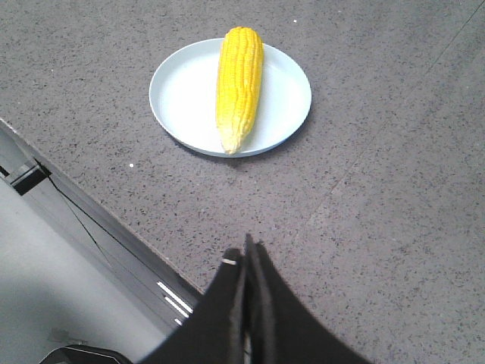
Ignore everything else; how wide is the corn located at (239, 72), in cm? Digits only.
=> 4.5
